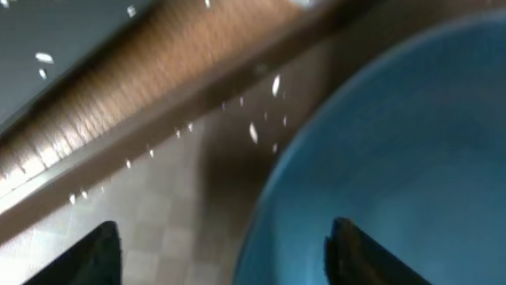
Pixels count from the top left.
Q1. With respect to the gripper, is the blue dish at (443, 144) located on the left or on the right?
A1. right

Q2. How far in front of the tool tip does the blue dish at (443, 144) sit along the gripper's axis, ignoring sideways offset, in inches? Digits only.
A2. 2.6

